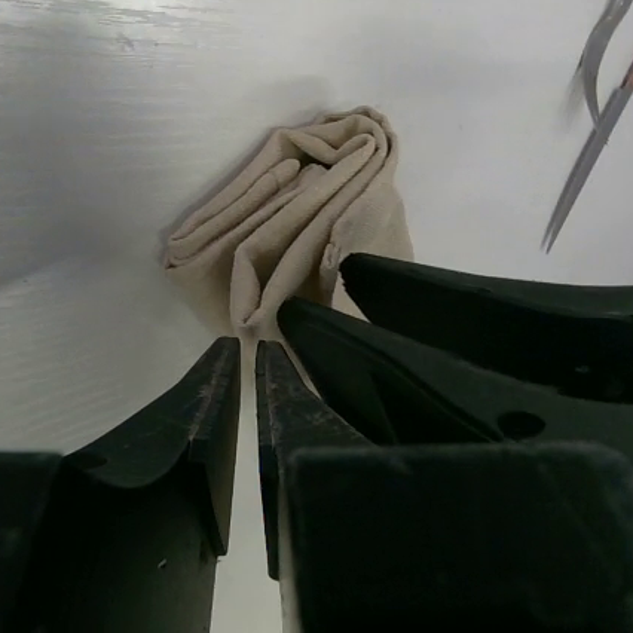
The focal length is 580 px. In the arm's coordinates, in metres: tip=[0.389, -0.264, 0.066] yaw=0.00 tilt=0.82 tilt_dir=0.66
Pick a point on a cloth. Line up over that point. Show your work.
Cloth: at (314, 201)
Spot straight below the gripper: (143, 283)
Error right in the picture ≈ 0.044 m
Error up in the picture ≈ 0.026 m
Picture right, in the arm's axes = (cos(yaw), sin(yaw)) = (cos(0.00), sin(0.00)) = (1.000, 0.000)
Picture up, in the arm's axes = (-sin(yaw), cos(yaw)) = (0.000, 1.000)
Move = error right * picture right + error up * picture up = 0.044 * (1.000, 0.000) + 0.026 * (0.000, 1.000) = (0.044, 0.026) m
Goal = tip + move = (0.389, -0.264) + (0.044, 0.026) = (0.433, -0.238) m
Distance to move = sqrt(0.044^2 + 0.026^2) = 0.051 m
Lined up before moving (within 0.02 m)? 0.051 >= 0.02, so no
